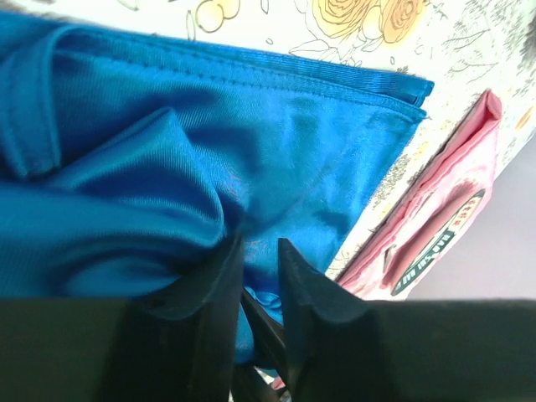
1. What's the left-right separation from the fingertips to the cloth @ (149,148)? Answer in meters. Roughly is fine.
Left: 0.03 m.
